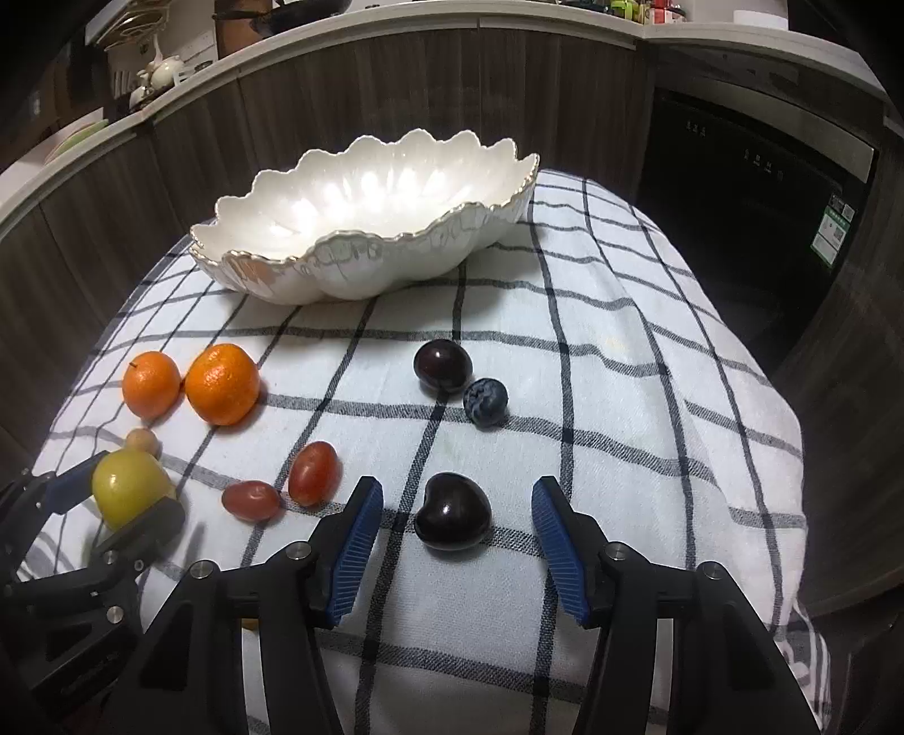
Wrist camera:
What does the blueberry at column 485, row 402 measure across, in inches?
That'd be about 0.8 in.
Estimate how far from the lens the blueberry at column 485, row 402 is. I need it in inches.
Around 5.9 in.
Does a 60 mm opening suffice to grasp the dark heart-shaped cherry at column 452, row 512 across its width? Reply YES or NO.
YES
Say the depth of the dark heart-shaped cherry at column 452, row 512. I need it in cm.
11.2 cm.
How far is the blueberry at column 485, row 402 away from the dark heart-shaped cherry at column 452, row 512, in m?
approx 0.054 m
